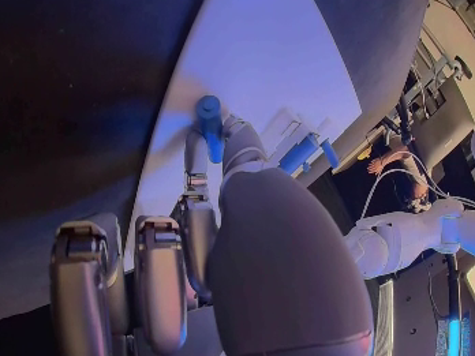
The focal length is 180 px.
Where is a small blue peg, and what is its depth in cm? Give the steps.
Pixel: (209, 126)
Edge pixels: (197, 129), (223, 129)
Span in pixels = 223 − 197 = 26 px
True span ≈ 1.7 cm
Distance from the camera = focal length × true span / span in pixels = 180 × 1.7 / 26 = 11.8 cm
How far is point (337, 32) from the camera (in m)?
0.105
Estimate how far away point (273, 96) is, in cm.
13.5
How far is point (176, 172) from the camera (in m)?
0.151
